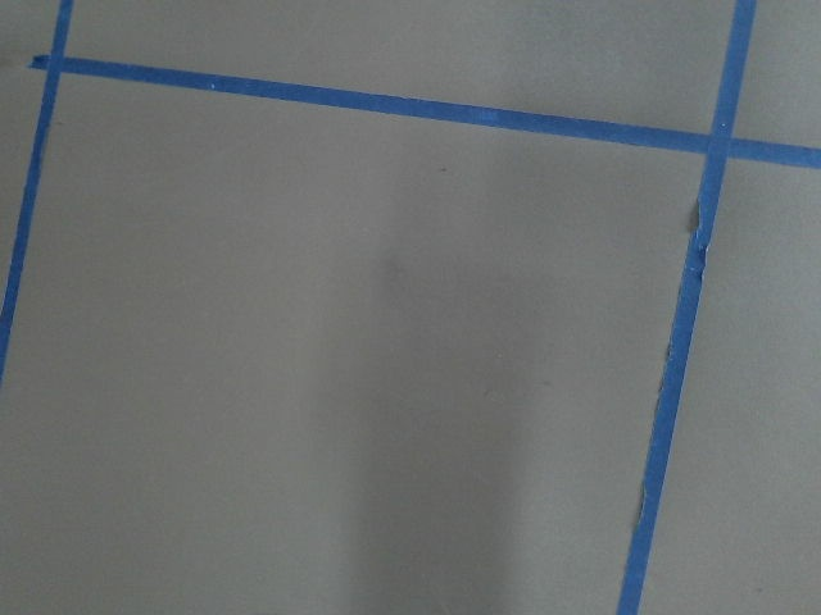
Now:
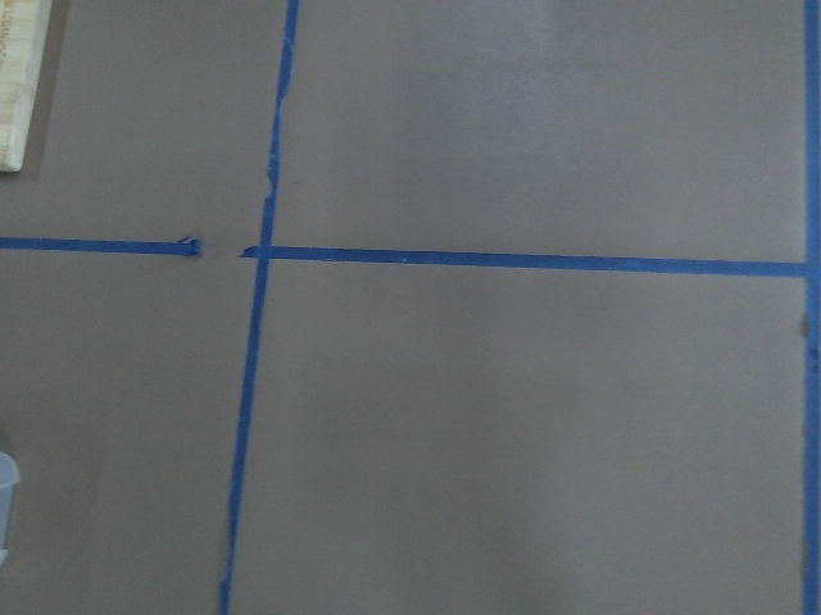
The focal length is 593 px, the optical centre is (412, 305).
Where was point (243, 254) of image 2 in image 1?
[31, 64]
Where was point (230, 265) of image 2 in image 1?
[15, 77]
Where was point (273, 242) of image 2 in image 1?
[67, 52]
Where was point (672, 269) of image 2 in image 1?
[537, 128]
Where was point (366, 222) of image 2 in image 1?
[175, 34]
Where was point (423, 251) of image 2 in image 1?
[238, 78]
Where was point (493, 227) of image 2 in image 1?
[325, 53]
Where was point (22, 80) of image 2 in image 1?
out of view
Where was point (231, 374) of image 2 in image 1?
[5, 209]
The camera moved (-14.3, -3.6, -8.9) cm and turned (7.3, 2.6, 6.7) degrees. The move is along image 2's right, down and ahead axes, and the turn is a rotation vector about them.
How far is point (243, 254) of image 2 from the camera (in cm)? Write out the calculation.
Same point in image 1: (31, 64)
Lens distortion: small
Corrected for the turn = (31, 64) rotated by (-7.3, -2.6, -6.7) degrees = (-14, 188)
Disparity in x = -14 - 243 = -257 px
Pixels from centre = -14 - 412 = -426 px
Depth = (focal length * move right - pixels from centre * move ahead) / disparity = (593 * (-14.3) - (-426) * (-8.9)) / (-257) = (-8479.9 - 3791.4) / (-257) = -12271.3 / (-257) = 47.7 cm
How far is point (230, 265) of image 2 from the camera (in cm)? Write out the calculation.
Same point in image 1: (15, 77)
Lens distortion: small
Corrected for the turn = (15, 77) rotated by (-7.3, -2.6, -6.7) degrees = (-30, 203)
Disparity in x = -30 - 230 = -260 px
Pixels from centre = -30 - 412 = -442 px
Depth = (focal length * move right - pixels from centre * move ahead) / disparity = (593 * (-14.3) - (-442) * (-8.9)) / (-260) = (-8479.9 - 3933.8) / (-260) = -12413.7 / (-260) = 47.7 cm
